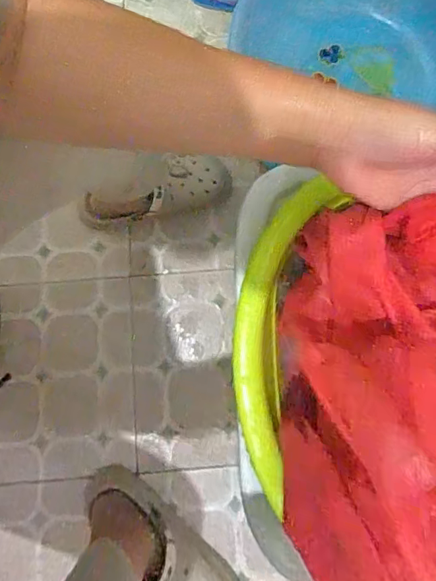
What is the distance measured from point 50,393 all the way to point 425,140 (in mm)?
754

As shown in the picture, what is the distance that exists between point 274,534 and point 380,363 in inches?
8.14

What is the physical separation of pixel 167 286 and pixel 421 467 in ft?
2.095

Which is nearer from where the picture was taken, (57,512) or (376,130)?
(376,130)

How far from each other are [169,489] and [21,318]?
1.176 ft

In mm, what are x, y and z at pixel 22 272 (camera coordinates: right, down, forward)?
(-343, -46, 831)

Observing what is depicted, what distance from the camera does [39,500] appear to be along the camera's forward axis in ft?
2.789

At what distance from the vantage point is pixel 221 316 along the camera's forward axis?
0.839m

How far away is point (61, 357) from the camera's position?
0.847 metres

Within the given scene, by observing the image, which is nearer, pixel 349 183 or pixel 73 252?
pixel 349 183

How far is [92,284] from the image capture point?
83.6cm

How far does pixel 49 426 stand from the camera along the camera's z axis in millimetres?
854

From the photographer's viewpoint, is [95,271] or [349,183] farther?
[95,271]

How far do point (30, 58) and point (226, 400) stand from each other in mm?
661

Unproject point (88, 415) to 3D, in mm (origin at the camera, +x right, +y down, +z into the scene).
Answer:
(-216, 178, 852)

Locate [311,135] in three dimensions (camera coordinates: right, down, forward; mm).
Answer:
(59, -101, 284)

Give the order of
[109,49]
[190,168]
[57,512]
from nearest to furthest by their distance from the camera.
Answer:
[109,49] → [190,168] → [57,512]

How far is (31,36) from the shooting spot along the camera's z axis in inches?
9.95

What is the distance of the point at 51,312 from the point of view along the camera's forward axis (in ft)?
2.741

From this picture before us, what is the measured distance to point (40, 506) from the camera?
849mm

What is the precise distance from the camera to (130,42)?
10.47 inches

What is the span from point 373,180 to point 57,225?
0.653 meters

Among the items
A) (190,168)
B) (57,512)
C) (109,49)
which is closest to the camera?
(109,49)
